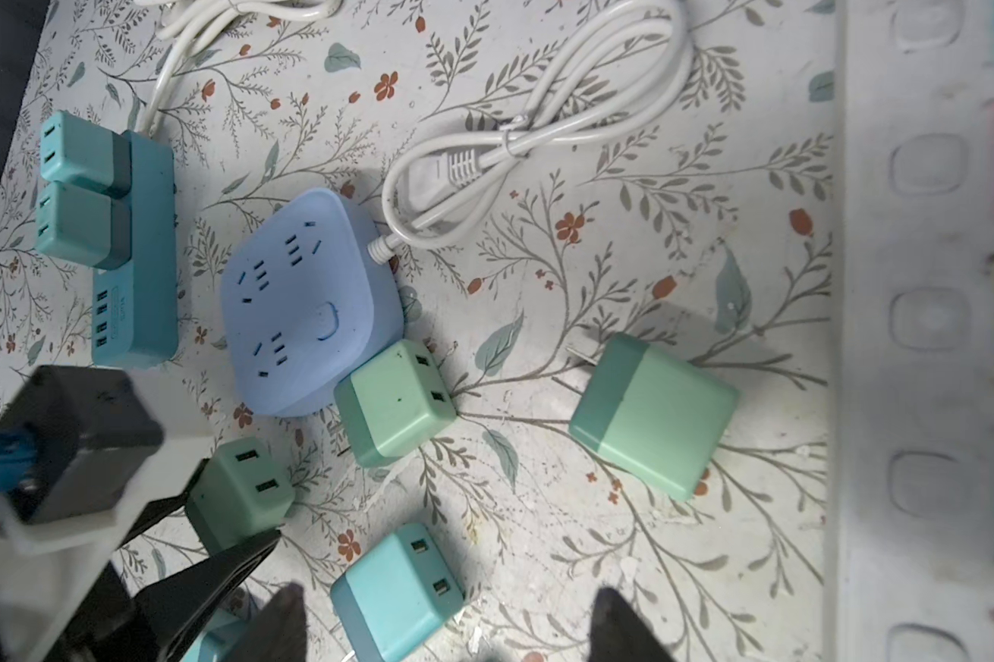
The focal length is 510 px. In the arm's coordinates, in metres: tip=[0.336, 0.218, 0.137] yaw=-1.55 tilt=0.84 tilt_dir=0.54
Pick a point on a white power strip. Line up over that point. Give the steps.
White power strip: at (928, 352)
Spot straight below the gripper: (597, 528)
Error right in the image ≈ 0.102 m
Error up in the image ≈ 0.051 m
Image right, in the arm's axes = (cos(yaw), sin(yaw)) = (cos(-1.55), sin(-1.55)) = (0.021, -1.000)
Image up, in the arm's axes = (-sin(yaw), cos(yaw)) = (1.000, 0.021)
Move = error right * image right + error up * image up = 0.102 * (0.021, -1.000) + 0.051 * (1.000, 0.021) = (0.053, -0.101) m
Goal = tip + move = (0.336, 0.218) + (0.053, -0.101) = (0.389, 0.117) m
Distance to move = sqrt(0.053^2 + (-0.101)^2) = 0.114 m
Lined up before the move (within 0.02 m)? 0.114 >= 0.02, so no
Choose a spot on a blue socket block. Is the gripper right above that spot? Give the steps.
Blue socket block: at (309, 302)
Spot straight below the gripper: (597, 528)
Error right in the image ≈ -0.129 m
Error up in the image ≈ 0.098 m
Image right, in the arm's axes = (cos(yaw), sin(yaw)) = (cos(-1.55), sin(-1.55)) = (0.021, -1.000)
Image up, in the arm's axes = (-sin(yaw), cos(yaw)) = (1.000, 0.021)
Move = error right * image right + error up * image up = -0.129 * (0.021, -1.000) + 0.098 * (1.000, 0.021) = (0.095, 0.131) m
Goal = tip + move = (0.336, 0.218) + (0.095, 0.131) = (0.431, 0.349) m
Distance to move = sqrt(0.095^2 + 0.131^2) = 0.162 m
Lined up (within 0.02 m)? 0.162 >= 0.02, so no
